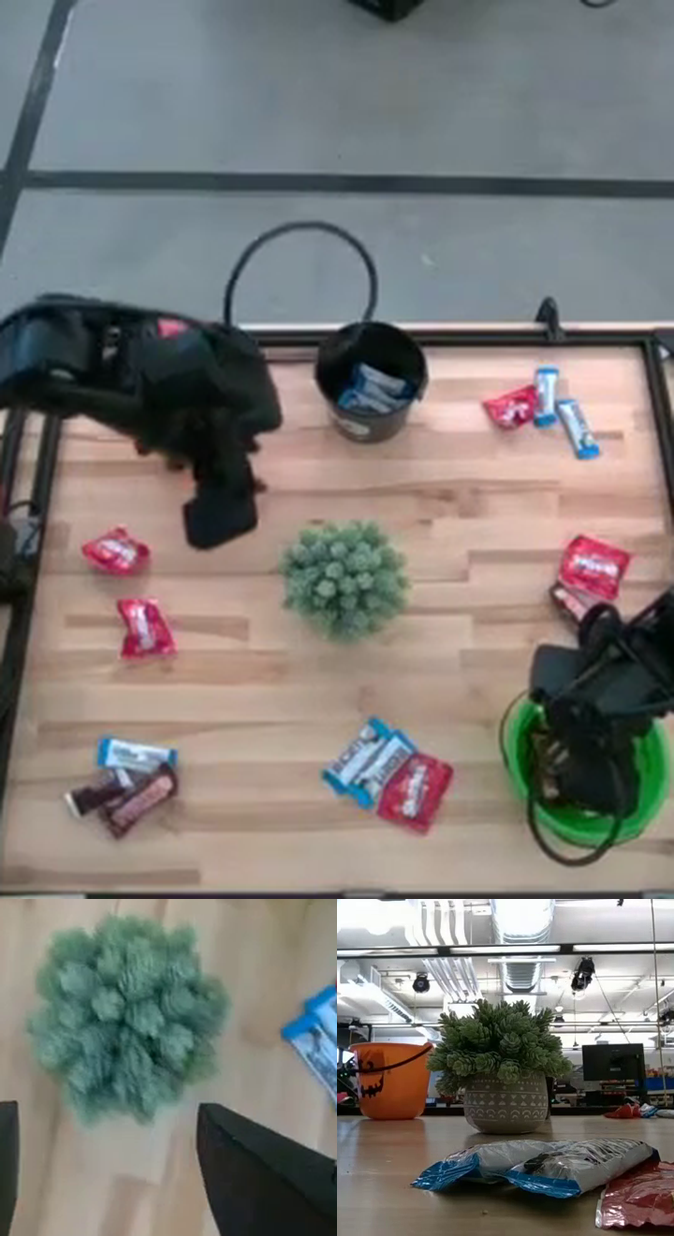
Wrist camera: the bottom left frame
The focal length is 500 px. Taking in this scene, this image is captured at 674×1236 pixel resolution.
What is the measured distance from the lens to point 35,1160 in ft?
1.373

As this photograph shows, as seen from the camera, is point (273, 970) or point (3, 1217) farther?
point (273, 970)

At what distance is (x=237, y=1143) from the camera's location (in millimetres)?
91

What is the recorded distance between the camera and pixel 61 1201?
42.2 cm

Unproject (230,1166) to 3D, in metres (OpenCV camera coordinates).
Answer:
(0.011, 0.018, 0.094)

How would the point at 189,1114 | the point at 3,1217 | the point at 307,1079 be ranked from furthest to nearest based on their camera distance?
1. the point at 307,1079
2. the point at 189,1114
3. the point at 3,1217

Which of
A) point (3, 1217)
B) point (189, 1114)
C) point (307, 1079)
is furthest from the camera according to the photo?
point (307, 1079)

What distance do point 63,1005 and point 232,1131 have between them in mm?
247

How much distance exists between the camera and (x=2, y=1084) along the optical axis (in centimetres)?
41.6

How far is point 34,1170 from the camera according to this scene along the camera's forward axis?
1.370 ft

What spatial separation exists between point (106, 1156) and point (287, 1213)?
0.367 m

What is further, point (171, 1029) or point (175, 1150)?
point (175, 1150)

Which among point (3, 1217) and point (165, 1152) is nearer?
point (3, 1217)

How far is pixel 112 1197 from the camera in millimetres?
433

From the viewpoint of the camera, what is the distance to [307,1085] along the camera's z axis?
1.587 feet

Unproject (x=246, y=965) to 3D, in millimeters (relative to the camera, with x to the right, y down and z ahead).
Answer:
(70, -96, 479)

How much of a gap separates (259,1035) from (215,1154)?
38.5cm

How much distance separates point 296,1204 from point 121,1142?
37.1 centimetres

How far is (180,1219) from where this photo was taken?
0.446 metres

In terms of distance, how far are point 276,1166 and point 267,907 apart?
0.447 m

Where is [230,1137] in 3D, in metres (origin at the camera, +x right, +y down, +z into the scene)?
(0.010, 0.012, 0.093)

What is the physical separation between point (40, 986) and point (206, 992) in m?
0.116

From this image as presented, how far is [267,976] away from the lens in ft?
1.587
